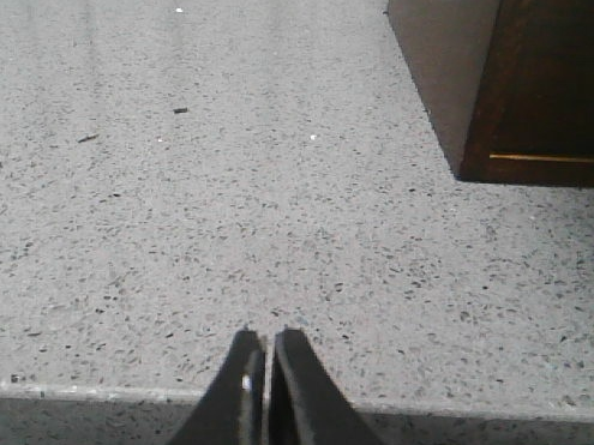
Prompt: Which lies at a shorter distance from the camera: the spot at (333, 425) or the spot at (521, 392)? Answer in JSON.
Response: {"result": "spot at (333, 425)"}

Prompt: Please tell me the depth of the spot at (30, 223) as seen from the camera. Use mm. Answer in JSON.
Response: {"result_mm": 231}

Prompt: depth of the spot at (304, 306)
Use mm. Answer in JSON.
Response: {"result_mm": 201}

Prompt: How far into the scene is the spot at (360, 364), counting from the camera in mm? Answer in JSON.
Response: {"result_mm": 183}

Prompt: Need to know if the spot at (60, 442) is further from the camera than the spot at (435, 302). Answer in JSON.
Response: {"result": false}

